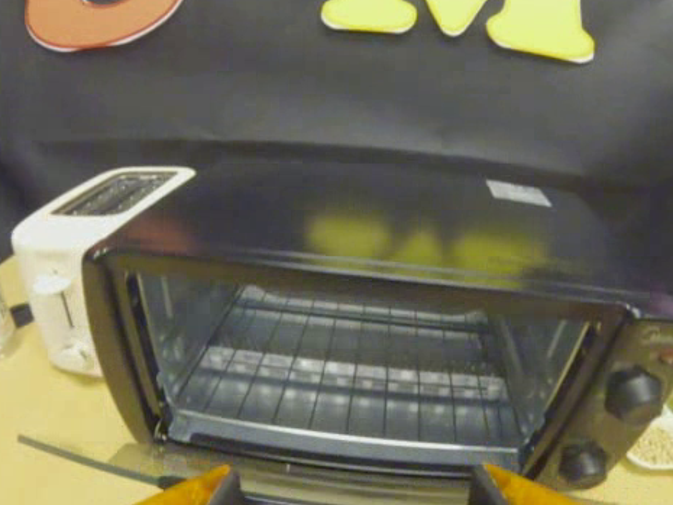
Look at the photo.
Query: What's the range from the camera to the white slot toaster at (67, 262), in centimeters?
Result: ~32.7 centimeters
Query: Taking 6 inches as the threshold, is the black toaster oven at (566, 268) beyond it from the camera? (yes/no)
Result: yes
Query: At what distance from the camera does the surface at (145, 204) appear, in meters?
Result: ~0.390 meters
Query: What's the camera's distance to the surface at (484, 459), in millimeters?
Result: ~275 millimeters
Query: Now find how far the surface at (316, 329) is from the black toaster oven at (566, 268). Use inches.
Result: ~9.5 inches
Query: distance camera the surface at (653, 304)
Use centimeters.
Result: ~19.8 centimeters
